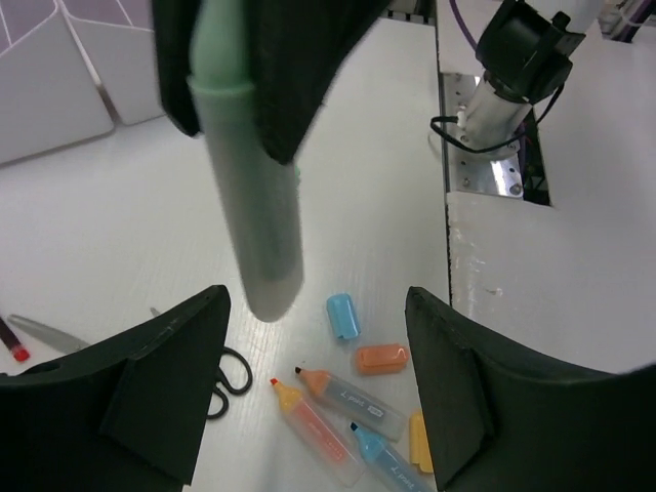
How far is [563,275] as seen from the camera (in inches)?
16.59

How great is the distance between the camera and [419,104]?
0.53 meters

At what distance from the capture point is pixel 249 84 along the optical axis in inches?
2.75

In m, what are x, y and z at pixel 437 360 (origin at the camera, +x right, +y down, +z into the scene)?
(0.028, 0.029, 0.106)

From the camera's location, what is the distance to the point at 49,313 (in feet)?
1.15

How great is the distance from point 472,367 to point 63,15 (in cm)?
42.9

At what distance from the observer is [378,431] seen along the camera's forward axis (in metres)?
0.33

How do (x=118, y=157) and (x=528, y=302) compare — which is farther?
(x=118, y=157)

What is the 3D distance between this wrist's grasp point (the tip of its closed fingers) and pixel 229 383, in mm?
224

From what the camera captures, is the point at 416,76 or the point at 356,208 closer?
the point at 356,208

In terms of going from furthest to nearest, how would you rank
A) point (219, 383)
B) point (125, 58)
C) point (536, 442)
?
point (125, 58) → point (219, 383) → point (536, 442)

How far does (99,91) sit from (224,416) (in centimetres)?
37.8

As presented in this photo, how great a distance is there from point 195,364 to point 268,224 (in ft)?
0.16

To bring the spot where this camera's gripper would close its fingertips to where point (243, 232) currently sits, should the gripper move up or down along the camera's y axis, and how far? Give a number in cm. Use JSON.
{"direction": "up", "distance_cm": 2.1}

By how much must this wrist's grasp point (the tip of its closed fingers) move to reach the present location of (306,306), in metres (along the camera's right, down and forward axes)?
(-0.017, 0.037, 0.230)

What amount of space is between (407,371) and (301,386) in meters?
0.10

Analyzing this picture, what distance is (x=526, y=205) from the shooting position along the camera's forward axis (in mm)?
459

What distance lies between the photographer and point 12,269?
14.41 inches

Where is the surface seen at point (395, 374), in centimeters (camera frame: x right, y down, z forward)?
(5.7, 11.1, 35.8)

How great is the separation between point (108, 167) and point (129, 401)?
421 mm

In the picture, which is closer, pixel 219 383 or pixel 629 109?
pixel 219 383

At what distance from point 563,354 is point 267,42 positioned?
1.356 ft

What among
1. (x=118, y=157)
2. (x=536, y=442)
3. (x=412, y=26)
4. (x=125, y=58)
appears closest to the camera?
(x=536, y=442)

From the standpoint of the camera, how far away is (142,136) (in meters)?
0.45

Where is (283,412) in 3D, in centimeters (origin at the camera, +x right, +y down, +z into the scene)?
(-3.9, 13.4, 33.1)

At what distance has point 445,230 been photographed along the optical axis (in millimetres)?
436

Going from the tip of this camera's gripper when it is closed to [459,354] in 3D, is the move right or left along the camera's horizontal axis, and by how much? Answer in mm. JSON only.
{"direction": "right", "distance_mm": 34}
